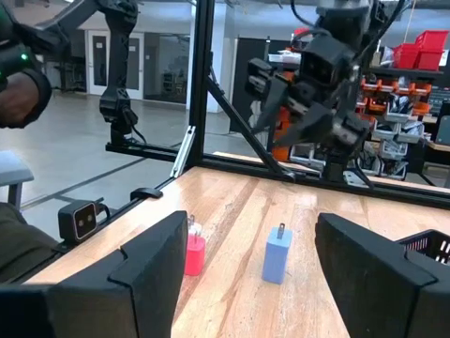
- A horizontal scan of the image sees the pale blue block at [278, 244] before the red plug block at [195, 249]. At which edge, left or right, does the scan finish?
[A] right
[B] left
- B
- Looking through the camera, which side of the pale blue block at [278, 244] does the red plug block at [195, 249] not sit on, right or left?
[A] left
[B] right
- B
